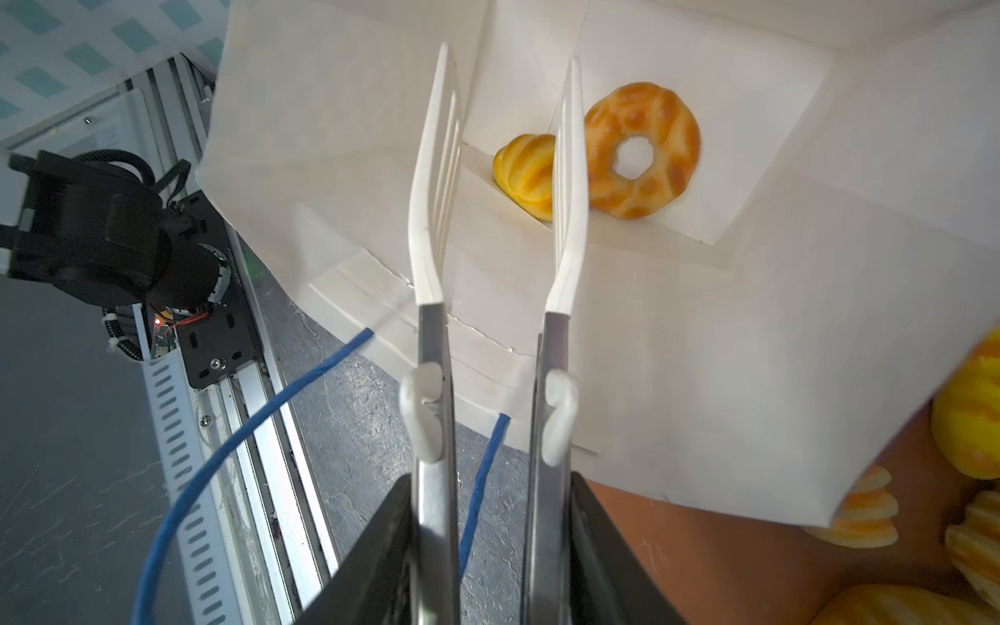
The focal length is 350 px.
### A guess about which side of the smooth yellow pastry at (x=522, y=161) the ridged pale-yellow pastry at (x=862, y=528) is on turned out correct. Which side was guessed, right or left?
right

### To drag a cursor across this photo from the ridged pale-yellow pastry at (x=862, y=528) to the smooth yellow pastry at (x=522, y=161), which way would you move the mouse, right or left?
left

